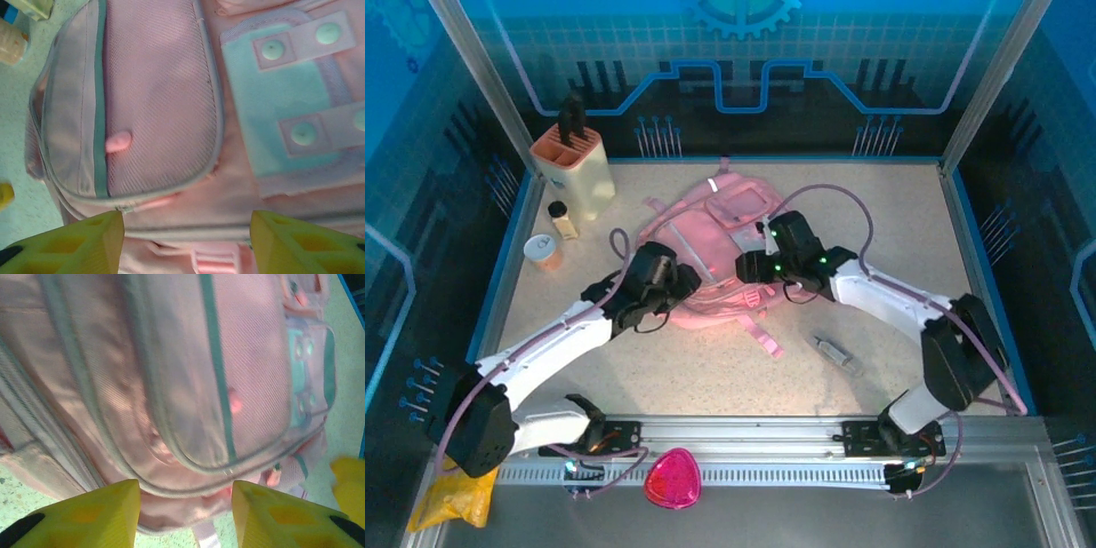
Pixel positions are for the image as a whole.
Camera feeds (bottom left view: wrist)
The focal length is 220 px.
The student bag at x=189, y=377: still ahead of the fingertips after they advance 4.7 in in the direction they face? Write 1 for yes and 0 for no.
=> 0
